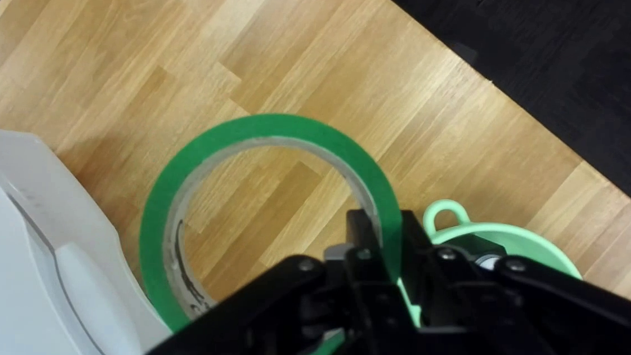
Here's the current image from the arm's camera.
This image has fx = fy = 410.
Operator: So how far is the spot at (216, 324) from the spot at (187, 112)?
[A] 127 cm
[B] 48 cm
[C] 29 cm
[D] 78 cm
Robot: C
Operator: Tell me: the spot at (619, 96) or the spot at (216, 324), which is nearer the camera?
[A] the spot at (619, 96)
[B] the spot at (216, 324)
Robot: B
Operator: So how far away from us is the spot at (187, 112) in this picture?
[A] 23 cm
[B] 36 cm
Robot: B
